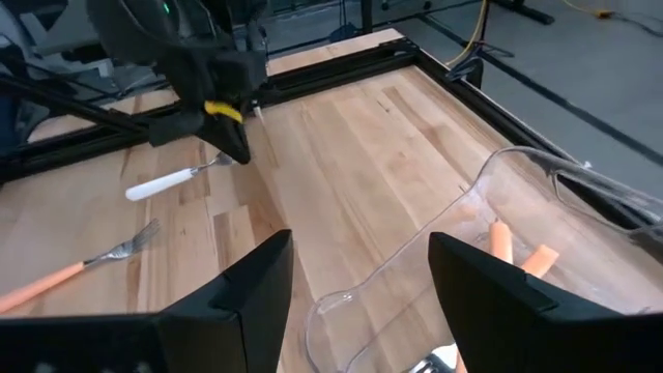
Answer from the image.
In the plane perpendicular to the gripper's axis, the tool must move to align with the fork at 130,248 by 10.4 in left and 6.2 in down.
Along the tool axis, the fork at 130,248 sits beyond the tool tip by 10.0 in.
